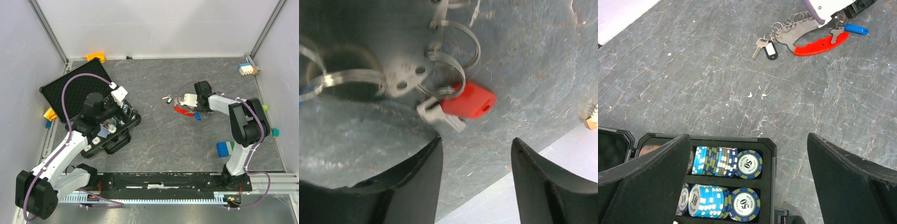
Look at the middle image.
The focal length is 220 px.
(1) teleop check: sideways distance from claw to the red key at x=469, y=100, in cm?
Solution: Left by 0.4 cm.
